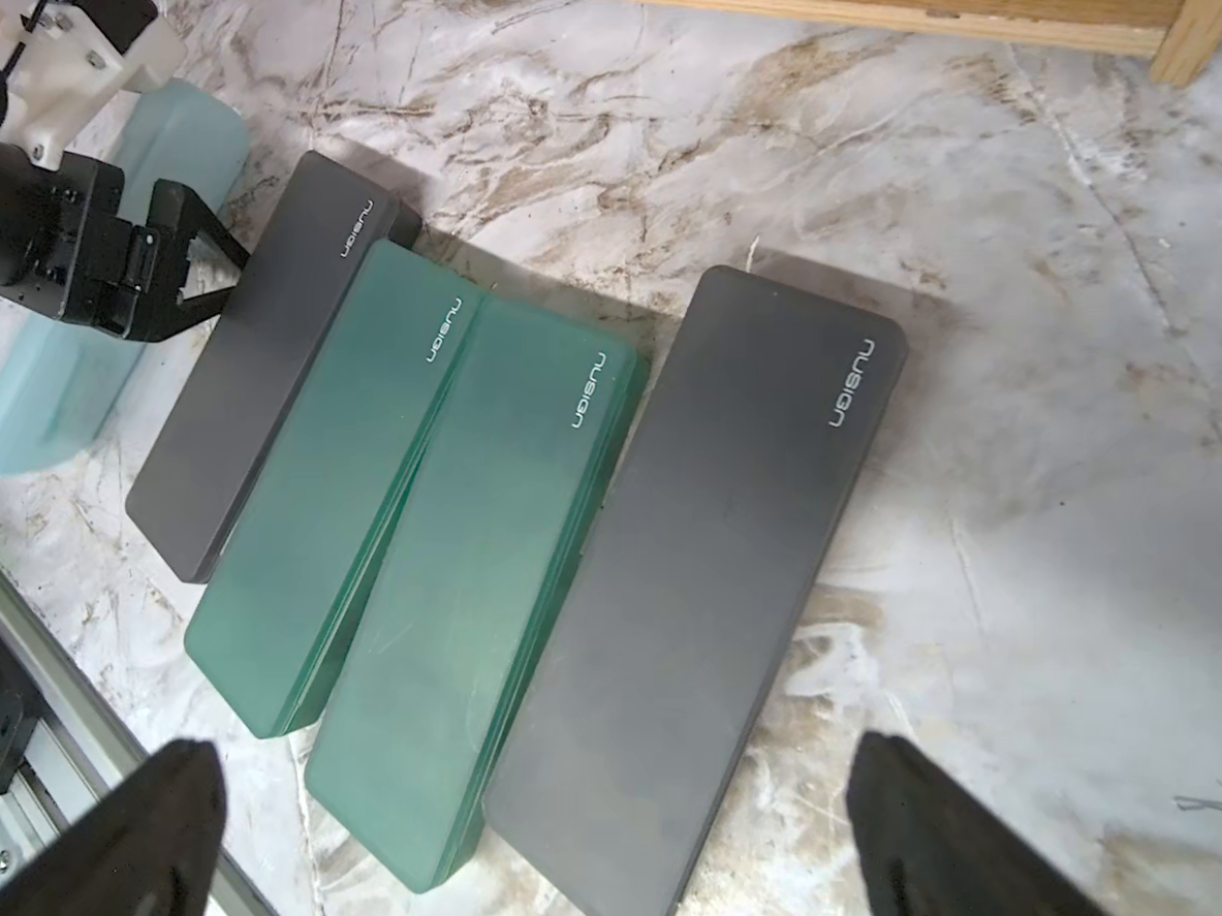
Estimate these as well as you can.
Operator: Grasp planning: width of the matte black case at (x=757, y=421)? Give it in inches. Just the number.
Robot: 2.7
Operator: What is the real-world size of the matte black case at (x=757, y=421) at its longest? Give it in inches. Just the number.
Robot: 7.6
